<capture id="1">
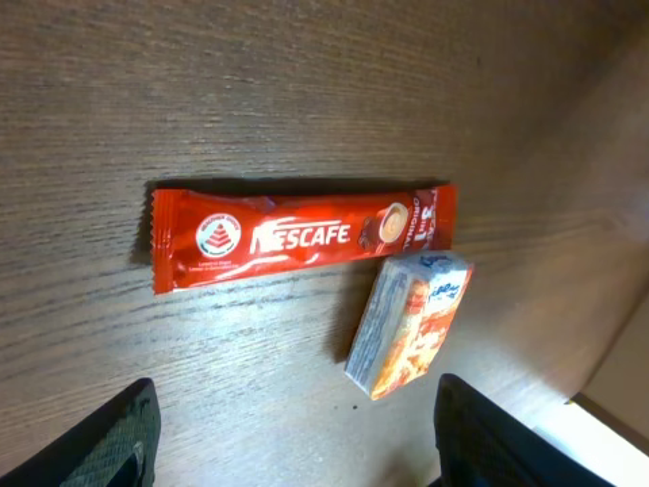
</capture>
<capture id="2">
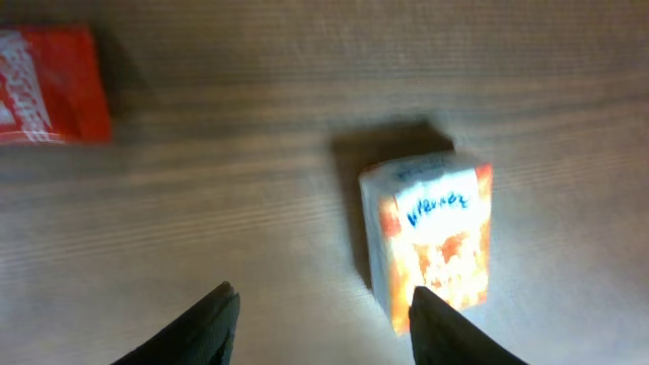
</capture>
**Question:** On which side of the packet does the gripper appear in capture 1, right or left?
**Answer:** right

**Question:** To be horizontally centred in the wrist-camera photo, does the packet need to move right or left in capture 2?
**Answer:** right

